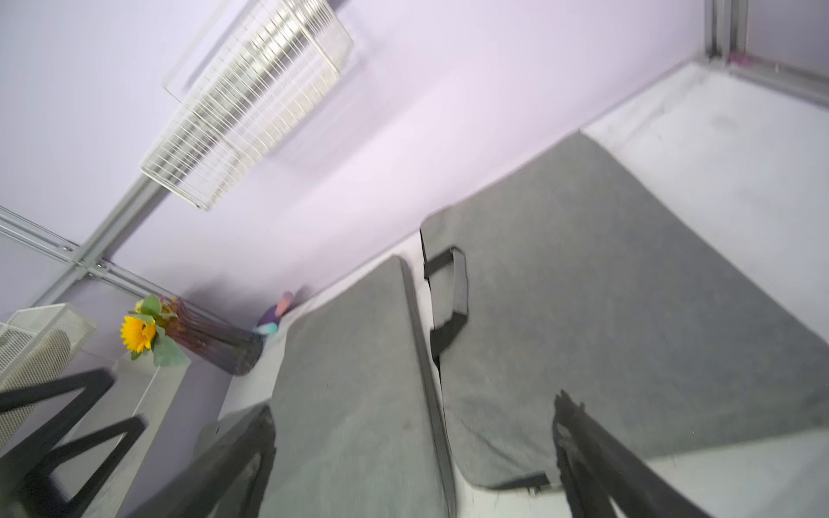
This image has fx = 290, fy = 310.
does the strap at (441,335) fall within 60 centimetres of gripper tips
Yes.
